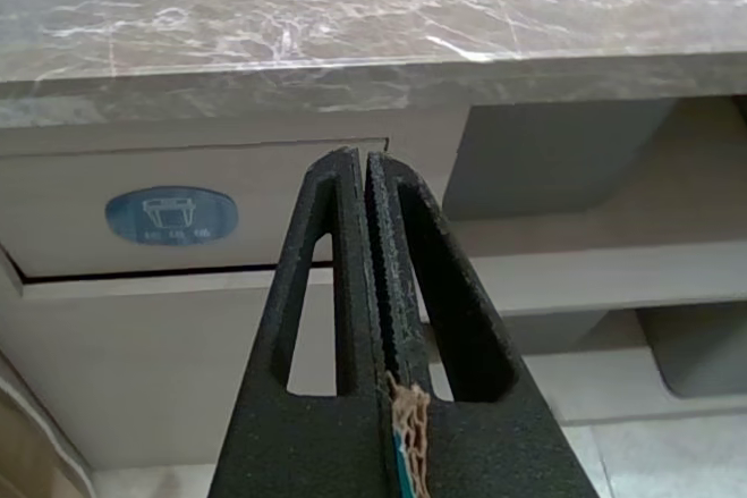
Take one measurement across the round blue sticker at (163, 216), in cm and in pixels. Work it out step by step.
True span ~ 10.1 cm
Opposite edges: (105, 216), (237, 216)
Span in pixels = 237 - 105 = 132 px
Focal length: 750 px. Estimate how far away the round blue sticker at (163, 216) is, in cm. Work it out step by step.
Depth = focal length * true span / span in pixels = 750 * 10.1 / 132 = 57.4 cm
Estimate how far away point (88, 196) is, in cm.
54.7
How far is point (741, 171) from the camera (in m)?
0.891
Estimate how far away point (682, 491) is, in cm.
112.3
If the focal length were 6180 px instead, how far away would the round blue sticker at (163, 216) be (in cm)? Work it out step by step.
Depth = focal length * true span / span in pixels = 6180 * 10.1 / 132 = 472.9 cm
